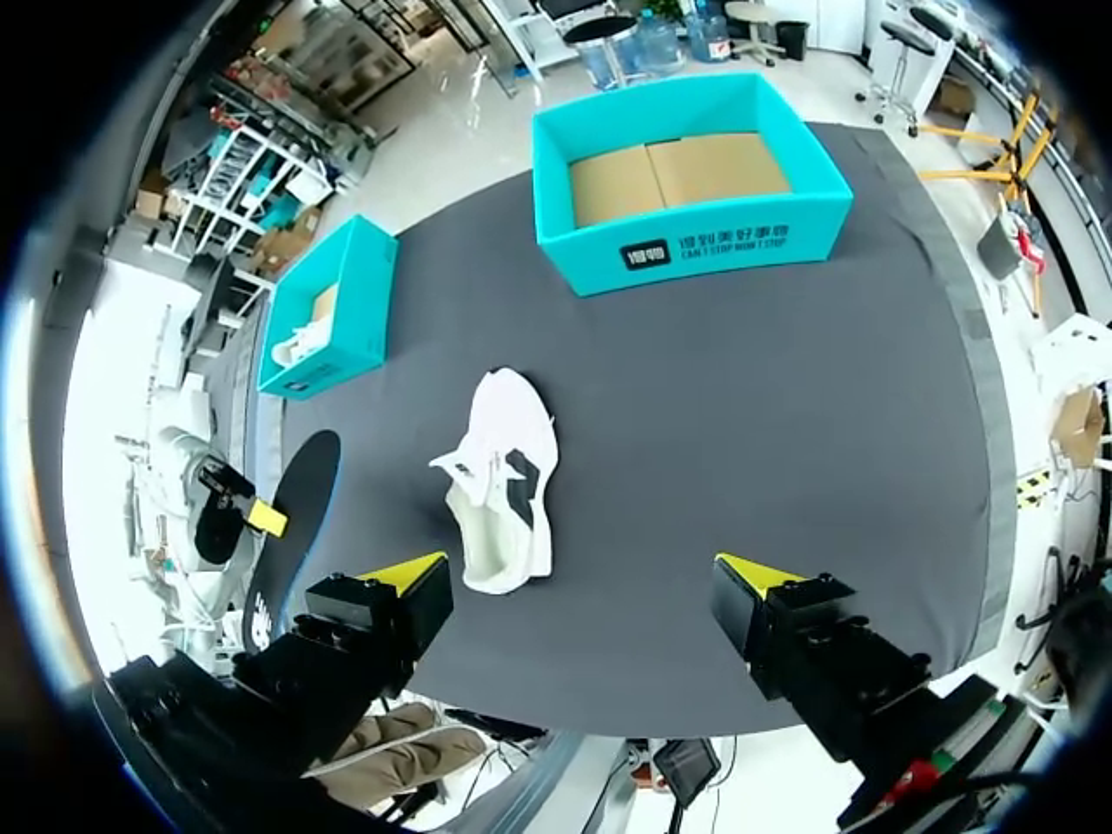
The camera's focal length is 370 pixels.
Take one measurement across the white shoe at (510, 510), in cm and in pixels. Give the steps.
Actual size ≈ 25.3 cm
Edge pixels: (476, 392), (530, 577)
Apparent size = √((530 − 476)² + (577 − 392)²) = 193 px
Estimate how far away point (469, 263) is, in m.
0.577
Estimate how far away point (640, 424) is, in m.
0.452
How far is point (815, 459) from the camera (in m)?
0.377
